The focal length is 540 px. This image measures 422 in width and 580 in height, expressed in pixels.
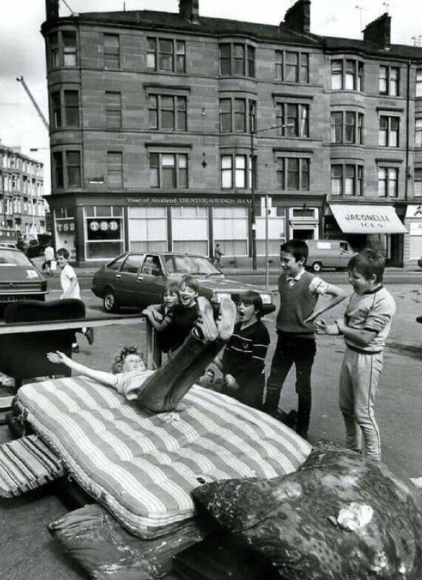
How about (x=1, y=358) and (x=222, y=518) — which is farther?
(x=1, y=358)

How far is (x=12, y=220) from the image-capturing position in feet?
151

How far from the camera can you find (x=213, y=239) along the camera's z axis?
110ft

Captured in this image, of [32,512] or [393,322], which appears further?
[393,322]

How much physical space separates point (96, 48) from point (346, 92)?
16.1 m

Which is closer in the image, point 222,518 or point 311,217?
point 222,518

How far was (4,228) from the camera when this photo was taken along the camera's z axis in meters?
39.4

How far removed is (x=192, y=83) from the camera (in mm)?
32639

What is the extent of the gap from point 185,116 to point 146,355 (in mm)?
28864

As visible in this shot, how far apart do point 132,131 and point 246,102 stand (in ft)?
24.1

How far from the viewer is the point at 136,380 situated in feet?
13.9

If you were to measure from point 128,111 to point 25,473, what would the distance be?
3063cm

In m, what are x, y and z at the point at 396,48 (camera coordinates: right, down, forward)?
(13.21, -17.21, 39.01)

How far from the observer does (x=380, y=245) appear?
1440 inches

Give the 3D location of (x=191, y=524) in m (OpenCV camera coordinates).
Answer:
(-0.10, 1.23, 2.81)

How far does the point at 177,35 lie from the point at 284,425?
106ft

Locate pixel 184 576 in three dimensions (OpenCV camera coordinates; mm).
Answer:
(-133, 1418, 2654)

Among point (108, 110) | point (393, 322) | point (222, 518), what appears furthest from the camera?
point (108, 110)

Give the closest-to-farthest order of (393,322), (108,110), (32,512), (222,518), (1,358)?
(222,518)
(32,512)
(1,358)
(393,322)
(108,110)

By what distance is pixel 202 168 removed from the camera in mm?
32932

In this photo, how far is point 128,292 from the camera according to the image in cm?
1287

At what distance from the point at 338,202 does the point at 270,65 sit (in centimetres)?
966

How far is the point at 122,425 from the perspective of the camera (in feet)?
12.3
